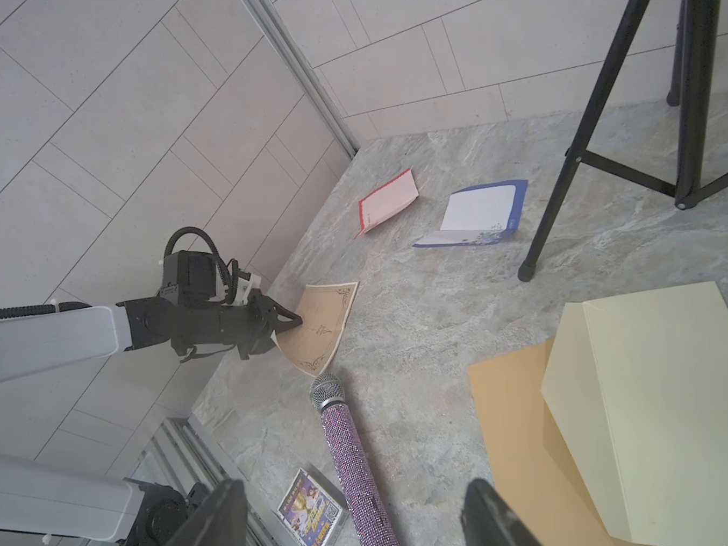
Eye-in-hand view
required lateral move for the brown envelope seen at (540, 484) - Right
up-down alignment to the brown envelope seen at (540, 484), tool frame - Down 22.8 centimeters
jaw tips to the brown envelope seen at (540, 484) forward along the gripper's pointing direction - 17.3 centimeters
